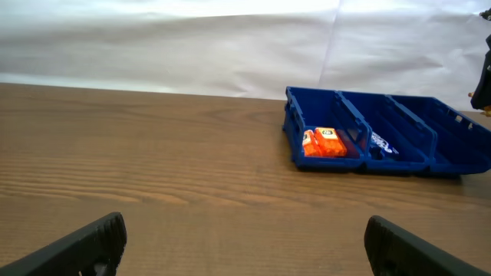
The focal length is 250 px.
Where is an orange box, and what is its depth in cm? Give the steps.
Location: (333, 149)
Edges: (319, 145), (339, 138)
Size in pixels = √((339 − 319)² + (145 − 138)²) = 21 px
Physical size ≈ 3.4 cm
Depth = focal length × physical size / size in pixels = 250 × 3.4 / 21 = 40.5 cm
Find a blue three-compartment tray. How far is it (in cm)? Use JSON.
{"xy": [423, 142], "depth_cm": 37.7}
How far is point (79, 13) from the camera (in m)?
0.506
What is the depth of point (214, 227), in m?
0.290
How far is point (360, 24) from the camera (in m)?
0.515
